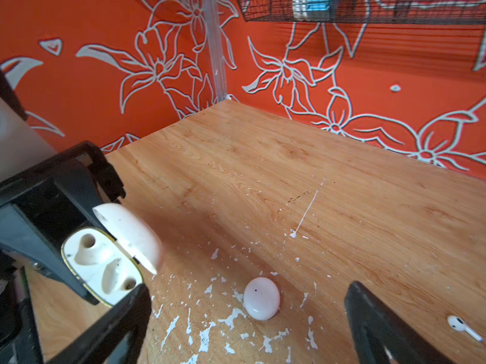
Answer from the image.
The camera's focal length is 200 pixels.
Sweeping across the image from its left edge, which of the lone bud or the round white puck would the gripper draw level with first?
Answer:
the round white puck
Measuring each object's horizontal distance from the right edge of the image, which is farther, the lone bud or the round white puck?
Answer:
the round white puck
